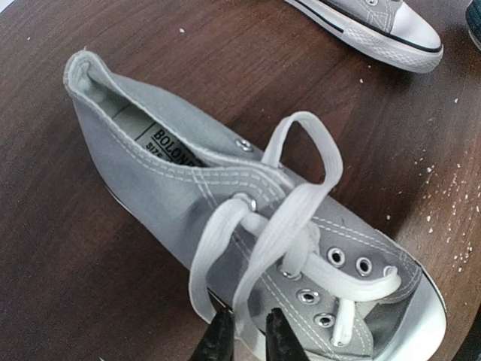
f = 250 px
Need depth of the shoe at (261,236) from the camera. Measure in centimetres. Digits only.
8.0
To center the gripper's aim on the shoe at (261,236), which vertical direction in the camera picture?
up
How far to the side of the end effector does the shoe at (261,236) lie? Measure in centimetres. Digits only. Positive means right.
0.3
